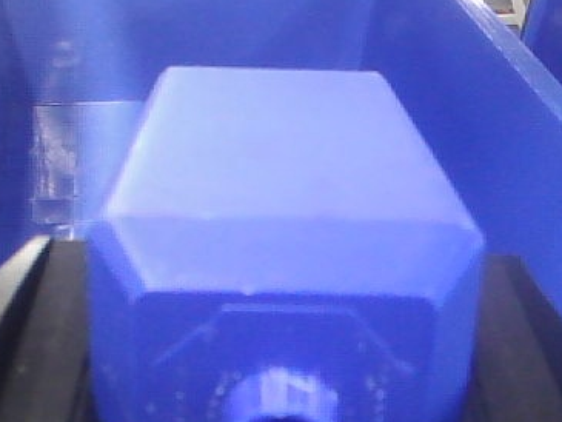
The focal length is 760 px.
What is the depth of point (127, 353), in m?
0.08
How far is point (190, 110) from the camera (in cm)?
10.9
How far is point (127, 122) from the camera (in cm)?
63.4
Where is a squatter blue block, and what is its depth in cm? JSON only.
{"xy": [290, 247], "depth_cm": 7.7}
